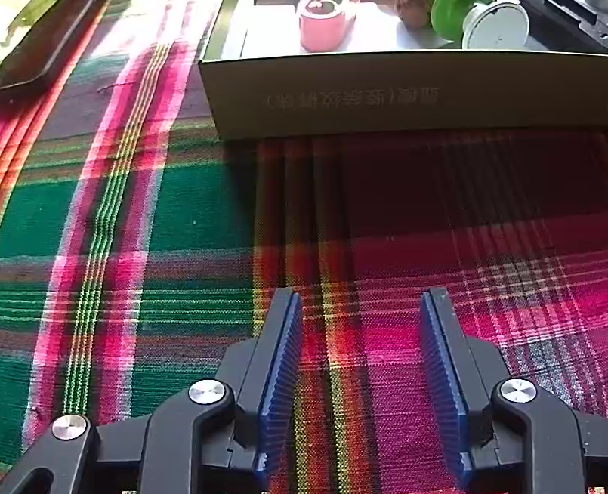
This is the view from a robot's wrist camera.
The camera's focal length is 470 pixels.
Operator: i need the depth for point 464,100
Robot: The camera is 0.150 meters from point 464,100.
Operator: Work out how much farther point 381,255 lies from the camera than point 178,438 does.
Robot: Around 0.070 meters deeper.
Operator: Along the viewing direction, how far away is point 316,23?
Robot: It's roughly 0.186 meters from the lens.
Operator: How far off is point 82,121 from point 558,44?
Robot: I get 0.227 meters.
Operator: How far is point 381,255 to point 316,23?
Robot: Roughly 0.111 meters.
Operator: What depth does the camera see point 558,44 at?
Robot: It's 0.180 meters away.
Operator: Range to point 82,121?
Robot: Maybe 0.194 meters.
Operator: Please report the distance between the lens and point 102,128.
Robot: 0.190 meters from the camera.
